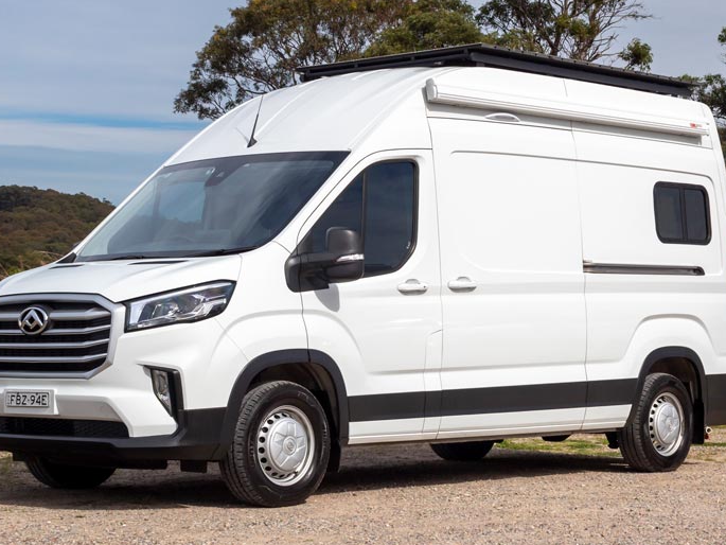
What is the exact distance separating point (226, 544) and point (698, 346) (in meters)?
5.55

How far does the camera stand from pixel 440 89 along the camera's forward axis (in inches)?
387

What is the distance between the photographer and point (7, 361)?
29.0 feet

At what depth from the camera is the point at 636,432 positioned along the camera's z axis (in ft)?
36.4

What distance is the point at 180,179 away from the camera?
990cm

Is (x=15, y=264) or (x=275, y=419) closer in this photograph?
(x=275, y=419)

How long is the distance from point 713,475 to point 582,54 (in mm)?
30259

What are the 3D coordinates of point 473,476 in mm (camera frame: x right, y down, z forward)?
(817, 1512, 10921)

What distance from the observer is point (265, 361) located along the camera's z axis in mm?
8559

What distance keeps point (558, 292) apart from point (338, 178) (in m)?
2.15

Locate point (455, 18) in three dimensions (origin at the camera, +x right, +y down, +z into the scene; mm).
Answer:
(2627, -7233, 41794)

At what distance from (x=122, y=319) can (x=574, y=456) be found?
18.5ft

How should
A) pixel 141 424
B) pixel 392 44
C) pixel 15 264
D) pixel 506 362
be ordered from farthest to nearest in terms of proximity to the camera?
pixel 392 44, pixel 15 264, pixel 506 362, pixel 141 424

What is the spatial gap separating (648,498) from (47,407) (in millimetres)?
3784

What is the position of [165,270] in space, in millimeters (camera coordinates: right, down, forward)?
(-1133, -9, 8438)

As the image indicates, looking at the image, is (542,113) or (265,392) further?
(542,113)

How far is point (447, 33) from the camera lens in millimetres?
41330

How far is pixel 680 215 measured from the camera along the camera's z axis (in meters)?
11.7

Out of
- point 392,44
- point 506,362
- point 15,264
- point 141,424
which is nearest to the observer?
point 141,424

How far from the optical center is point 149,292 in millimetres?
8275

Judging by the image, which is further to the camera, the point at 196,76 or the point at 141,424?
the point at 196,76

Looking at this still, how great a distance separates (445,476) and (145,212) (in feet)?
9.96

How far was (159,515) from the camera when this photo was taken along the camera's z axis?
831cm
